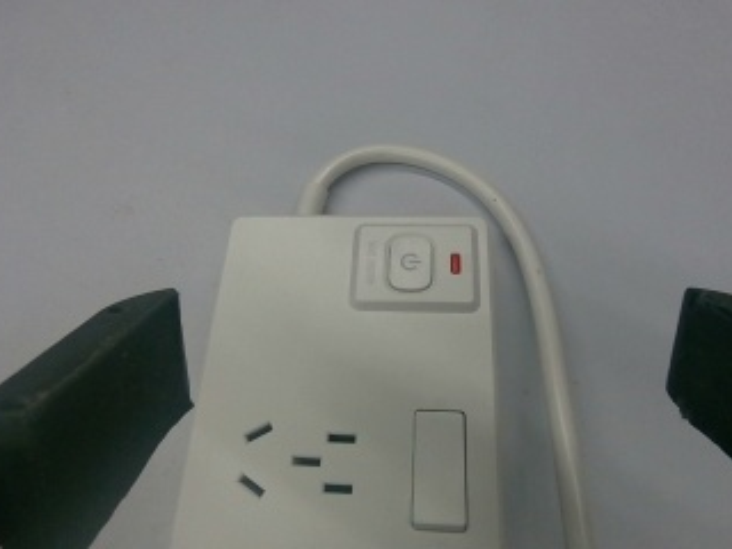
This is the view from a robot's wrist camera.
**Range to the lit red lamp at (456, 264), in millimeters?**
About 149 mm.

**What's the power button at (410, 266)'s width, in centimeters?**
Roughly 1.3 cm.

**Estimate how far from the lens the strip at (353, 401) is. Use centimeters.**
Approximately 13.7 cm.

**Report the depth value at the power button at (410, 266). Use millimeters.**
Close to 150 mm.

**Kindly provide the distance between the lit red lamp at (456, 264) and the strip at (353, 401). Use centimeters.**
Around 5.0 cm, point to point.

